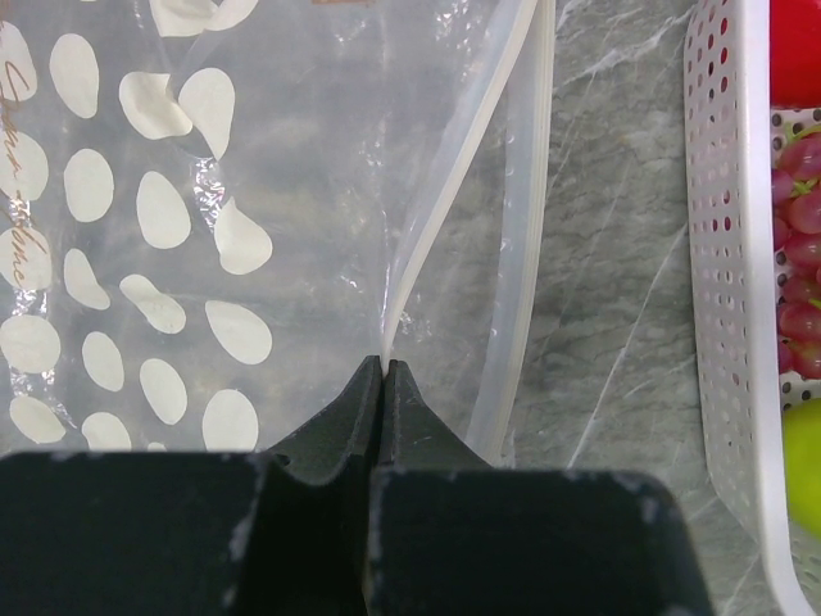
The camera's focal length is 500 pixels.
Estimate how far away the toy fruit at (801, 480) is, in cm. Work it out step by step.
Real size ≈ 5.8 cm
Opposite edges: (801, 404), (801, 524)
Size in pixels = 524 - 404 = 120 px
Depth = focal length · real size / size in pixels = 500 · 5.8 / 120 = 24.2 cm
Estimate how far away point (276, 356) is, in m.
0.273
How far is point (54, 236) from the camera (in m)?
0.268
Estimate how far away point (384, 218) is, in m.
0.263
